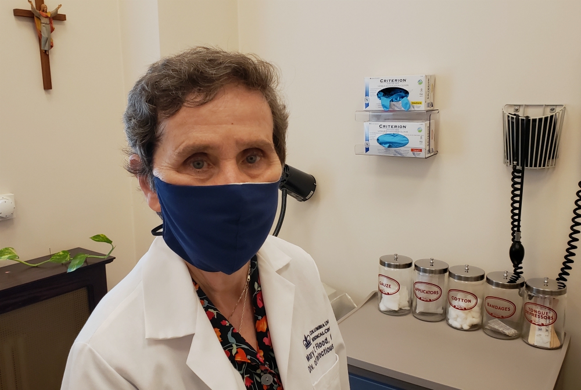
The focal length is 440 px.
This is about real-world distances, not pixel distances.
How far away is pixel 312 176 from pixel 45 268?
1077mm

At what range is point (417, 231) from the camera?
1712 millimetres

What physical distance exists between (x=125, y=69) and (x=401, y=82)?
3.95 feet

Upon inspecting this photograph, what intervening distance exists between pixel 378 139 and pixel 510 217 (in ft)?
1.73

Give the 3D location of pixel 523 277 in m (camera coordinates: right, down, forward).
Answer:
(0.79, 0.28, 1.51)

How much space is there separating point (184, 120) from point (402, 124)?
0.97m

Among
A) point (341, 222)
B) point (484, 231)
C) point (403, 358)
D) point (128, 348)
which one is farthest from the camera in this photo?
point (341, 222)

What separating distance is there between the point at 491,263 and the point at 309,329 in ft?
2.76

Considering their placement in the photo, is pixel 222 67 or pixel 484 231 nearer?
pixel 222 67

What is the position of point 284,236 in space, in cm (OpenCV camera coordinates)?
(-3, 19, 208)

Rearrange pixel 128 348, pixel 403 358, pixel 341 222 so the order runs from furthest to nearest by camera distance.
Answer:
pixel 341 222 > pixel 403 358 > pixel 128 348

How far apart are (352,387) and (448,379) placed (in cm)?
31

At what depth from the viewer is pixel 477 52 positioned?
150 cm

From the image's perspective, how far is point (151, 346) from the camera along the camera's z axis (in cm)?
83

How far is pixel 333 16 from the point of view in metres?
1.78

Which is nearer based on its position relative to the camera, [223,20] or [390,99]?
[390,99]

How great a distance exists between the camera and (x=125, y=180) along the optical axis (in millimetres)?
2031

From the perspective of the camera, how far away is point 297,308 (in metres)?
1.08

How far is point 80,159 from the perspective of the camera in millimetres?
1848

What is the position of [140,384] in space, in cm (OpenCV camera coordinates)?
(-27, 34, 79)

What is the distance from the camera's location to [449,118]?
5.21 feet

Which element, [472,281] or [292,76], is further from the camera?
[292,76]

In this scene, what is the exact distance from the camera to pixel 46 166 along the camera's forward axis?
5.72 feet
